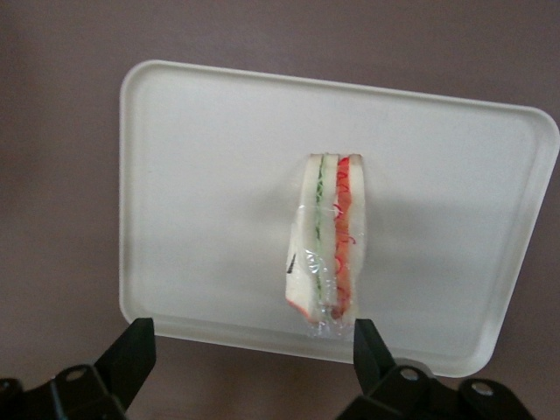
Between the sandwich near column 325, row 237 and the tray near column 200, row 175, which is at greater depth?
Answer: the tray
The surface at column 129, row 43 is less than 23 in from camera, true?
Answer: yep
Depth of the surface at column 216, row 264 from the viewer? Round it.
Answer: approx. 13 in
Checking: how far is the surface at column 496, row 121 from my camera right now? Round it.
Answer: approx. 11 in
What's the depth to the surface at column 140, row 143? Round it.
Answer: approx. 12 in
By how much does the camera's distance to the surface at column 372, row 185 exceed its distance to the surface at column 119, row 363? Round it.
Answer: approx. 7 in
